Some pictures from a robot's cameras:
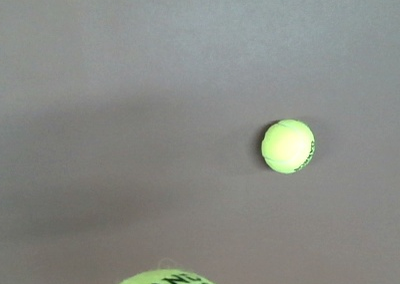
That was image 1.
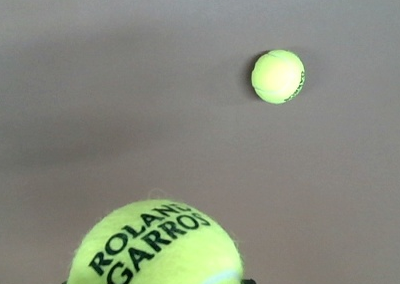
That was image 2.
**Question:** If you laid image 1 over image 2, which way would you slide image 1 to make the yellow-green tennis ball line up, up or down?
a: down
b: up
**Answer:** b

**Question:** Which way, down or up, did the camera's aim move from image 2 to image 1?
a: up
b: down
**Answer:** a

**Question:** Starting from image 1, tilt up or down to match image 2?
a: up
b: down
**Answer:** b

